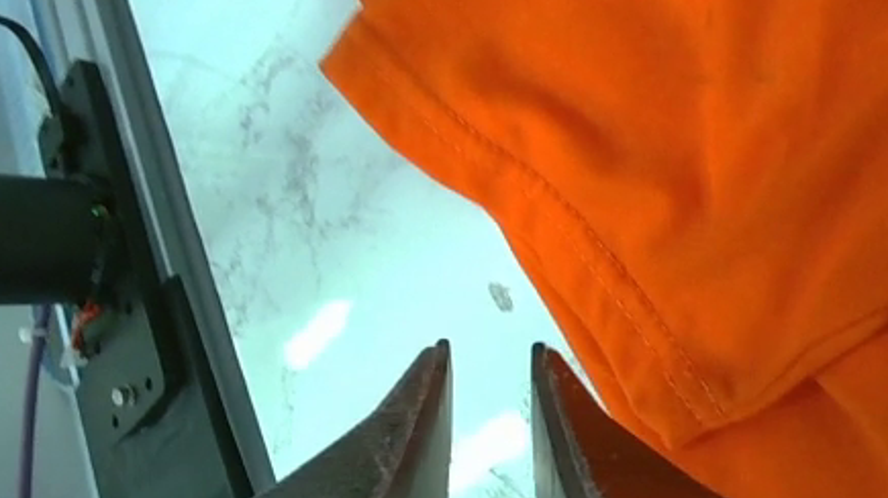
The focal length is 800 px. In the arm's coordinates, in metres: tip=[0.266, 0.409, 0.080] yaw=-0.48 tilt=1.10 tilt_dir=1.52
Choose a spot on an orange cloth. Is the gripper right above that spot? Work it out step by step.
Orange cloth: pixel (778, 52)
Going straight down, the gripper lands at: (644, 356)
Error right in the image ≈ 0.040 m
Error up in the image ≈ 0.064 m
Image right, in the arm's axes = (cos(yaw), sin(yaw)) = (cos(-0.48), sin(-0.48)) = (0.887, -0.462)
Image up, in the arm's axes = (-sin(yaw), cos(yaw)) = (0.462, 0.887)
Move = error right · image right + error up · image up = 0.040 · (0.887, -0.462) + 0.064 · (0.462, 0.887) = (0.065, 0.038) m
New position = tip + move = (0.266, 0.409) + (0.065, 0.038) = (0.331, 0.447) m
Length of the move = √(0.065² + 0.038²) = 0.075 m
Lined up (within 0.02 m)? 0.075 ≥ 0.02, so no
